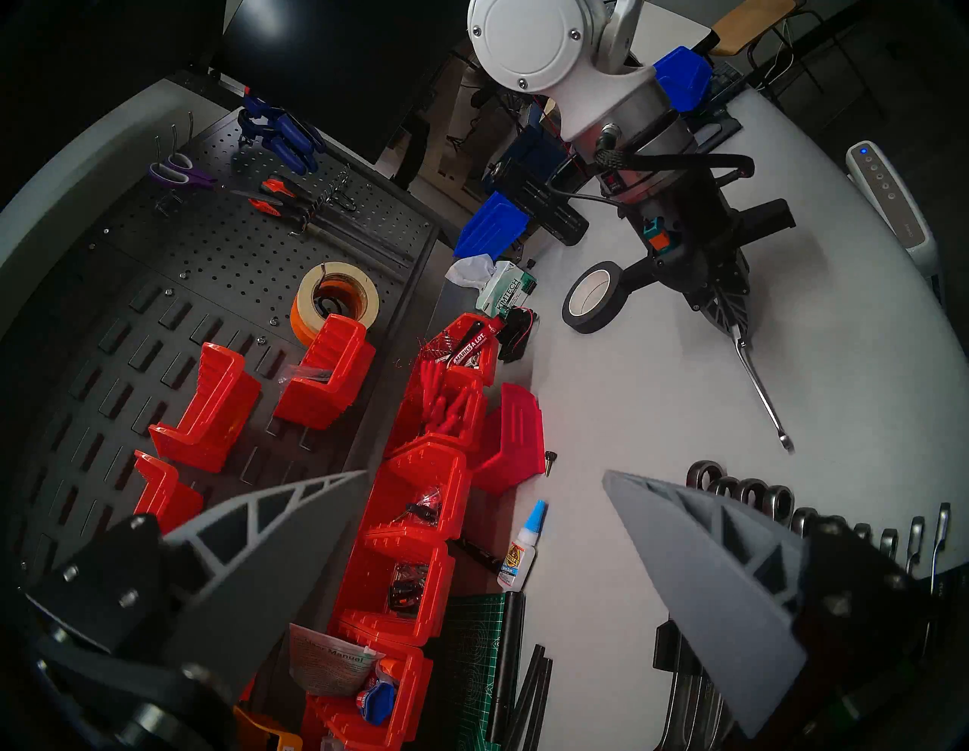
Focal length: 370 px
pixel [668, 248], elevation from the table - 158 mm
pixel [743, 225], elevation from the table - 103 mm
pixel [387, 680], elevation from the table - 120 mm
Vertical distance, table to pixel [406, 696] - 114 mm
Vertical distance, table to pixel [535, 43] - 296 mm
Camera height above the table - 308 mm
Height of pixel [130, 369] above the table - 521 mm
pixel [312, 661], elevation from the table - 182 mm
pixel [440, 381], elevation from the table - 156 mm
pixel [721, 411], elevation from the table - 0 mm
